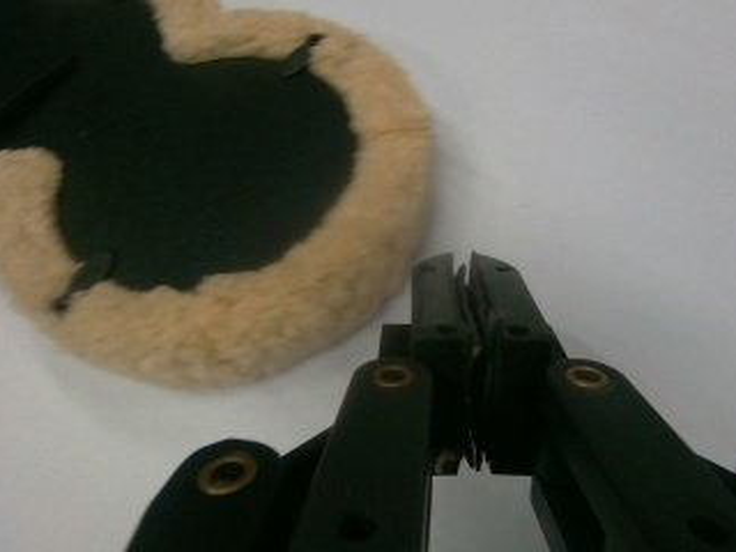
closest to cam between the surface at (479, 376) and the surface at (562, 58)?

surface at (479, 376)

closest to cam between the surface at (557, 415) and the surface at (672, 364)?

surface at (557, 415)

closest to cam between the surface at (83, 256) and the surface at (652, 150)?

surface at (83, 256)

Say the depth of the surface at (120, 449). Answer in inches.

5.5

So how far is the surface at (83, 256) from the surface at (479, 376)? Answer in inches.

4.4

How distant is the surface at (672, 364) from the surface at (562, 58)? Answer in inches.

5.0

